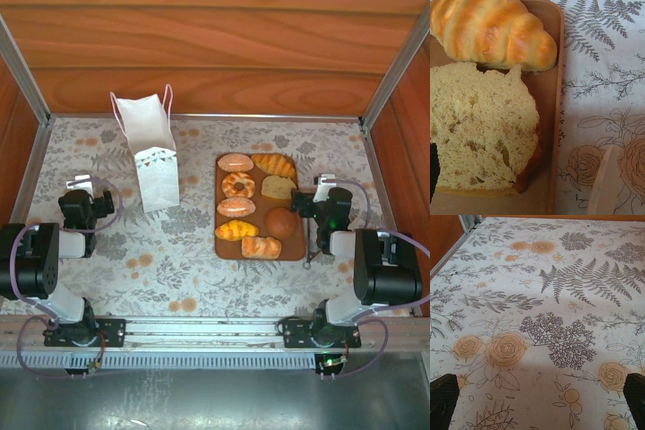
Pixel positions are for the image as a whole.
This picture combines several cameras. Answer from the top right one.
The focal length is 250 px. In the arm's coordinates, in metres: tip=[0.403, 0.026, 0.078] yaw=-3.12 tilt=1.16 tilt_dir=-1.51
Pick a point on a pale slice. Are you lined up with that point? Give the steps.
Pale slice: at (460, 120)
Going straight down, the gripper lands at: (566, 195)
Gap right in the picture ≈ -0.065 m
Gap up in the picture ≈ 0.041 m
Picture right, in the arm's axes = (cos(yaw), sin(yaw)) = (cos(-3.12), sin(-3.12)) = (-1.000, -0.022)
Picture up, in the arm's axes = (-sin(yaw), cos(yaw)) = (0.022, -1.000)
Move = gap right * picture right + gap up * picture up = -0.065 * (-1.000, -0.022) + 0.041 * (0.022, -1.000) = (0.066, -0.040) m
Goal = tip + move = (0.403, 0.026) + (0.066, -0.040) = (0.469, -0.014) m
Distance to move = sqrt(0.066^2 + (-0.040)^2) = 0.077 m
Lined up (within 0.02 m)? 0.077 >= 0.02, so no
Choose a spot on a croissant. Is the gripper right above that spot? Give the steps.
Croissant: at (488, 25)
Going straight down, the gripper lands at: (566, 195)
Gap right in the picture ≈ -0.050 m
Gap up in the picture ≈ 0.110 m
Picture right, in the arm's axes = (cos(yaw), sin(yaw)) = (cos(-3.12), sin(-3.12)) = (-1.000, -0.022)
Picture up, in the arm's axes = (-sin(yaw), cos(yaw)) = (0.022, -1.000)
Move = gap right * picture right + gap up * picture up = -0.050 * (-1.000, -0.022) + 0.110 * (0.022, -1.000) = (0.052, -0.109) m
Goal = tip + move = (0.403, 0.026) + (0.052, -0.109) = (0.455, -0.083) m
Distance to move = sqrt(0.052^2 + (-0.109)^2) = 0.121 m
Lined up (within 0.02 m)? 0.121 >= 0.02, so no
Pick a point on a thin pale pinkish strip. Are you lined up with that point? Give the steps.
Thin pale pinkish strip: at (601, 186)
Going straight down, the gripper lands at: (566, 195)
Gap right in the picture ≈ 0.022 m
Gap up in the picture ≈ 0.005 m
Picture right, in the arm's axes = (cos(yaw), sin(yaw)) = (cos(-3.12), sin(-3.12)) = (-1.000, -0.022)
Picture up, in the arm's axes = (-sin(yaw), cos(yaw)) = (0.022, -1.000)
Move = gap right * picture right + gap up * picture up = 0.022 * (-1.000, -0.022) + 0.005 * (0.022, -1.000) = (-0.022, -0.005) m
Goal = tip + move = (0.403, 0.026) + (-0.022, -0.005) = (0.381, 0.021) m
Distance to move = sqrt((-0.022)^2 + (-0.005)^2) = 0.023 m
Lined up (within 0.02 m)? 0.023 >= 0.02, so no
